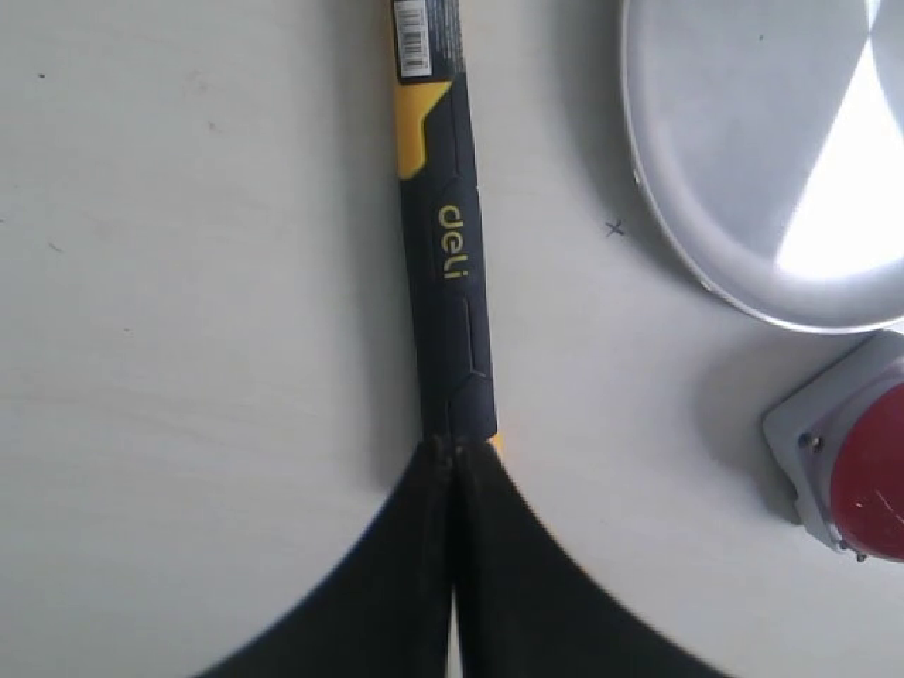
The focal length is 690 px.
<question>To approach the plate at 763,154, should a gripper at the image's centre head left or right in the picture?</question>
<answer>right</answer>
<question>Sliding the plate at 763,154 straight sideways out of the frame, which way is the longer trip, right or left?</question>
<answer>left</answer>
